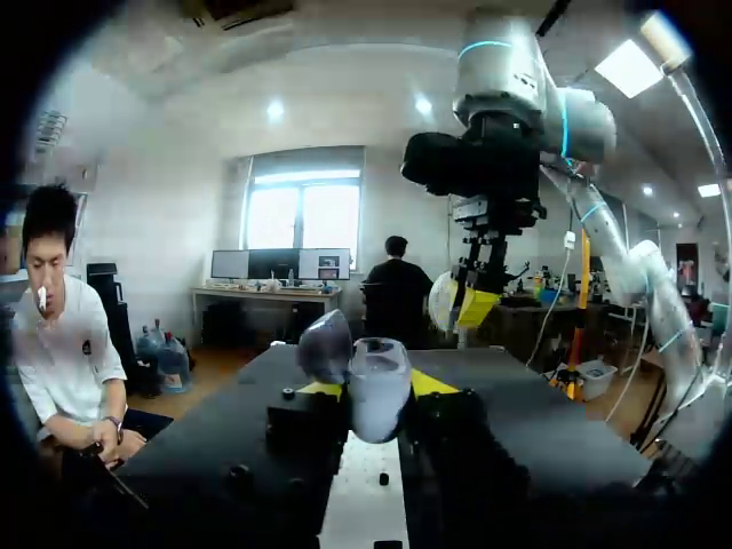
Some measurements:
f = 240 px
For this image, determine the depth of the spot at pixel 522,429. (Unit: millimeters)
I'd say 259 millimeters.
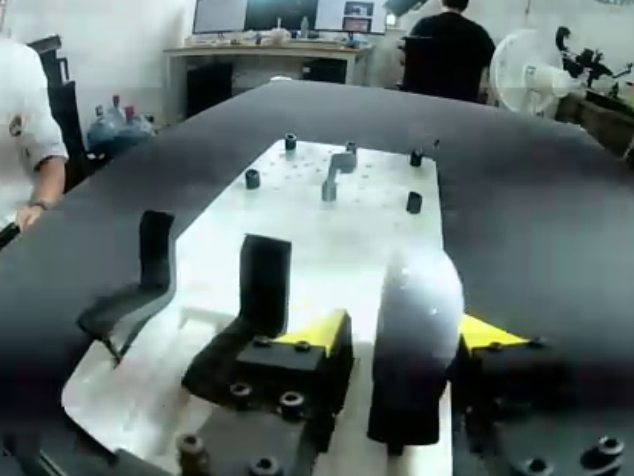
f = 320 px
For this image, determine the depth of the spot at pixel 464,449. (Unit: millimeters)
I'd say 93 millimeters.
